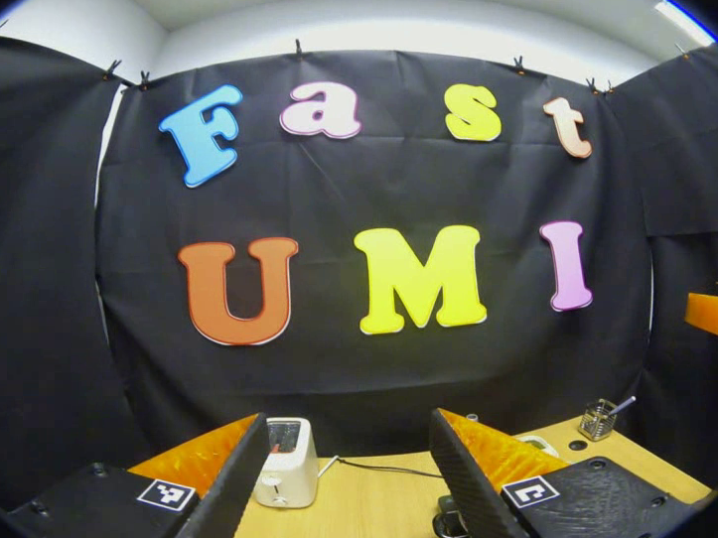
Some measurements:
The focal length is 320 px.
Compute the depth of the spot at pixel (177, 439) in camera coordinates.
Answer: 26.4 in
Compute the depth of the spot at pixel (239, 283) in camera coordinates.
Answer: 29.8 in
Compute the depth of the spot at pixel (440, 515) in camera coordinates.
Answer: 15.7 in
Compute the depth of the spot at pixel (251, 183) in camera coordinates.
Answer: 30.7 in
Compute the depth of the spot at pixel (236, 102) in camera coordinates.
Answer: 30.8 in
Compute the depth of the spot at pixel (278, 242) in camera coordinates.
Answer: 30.1 in
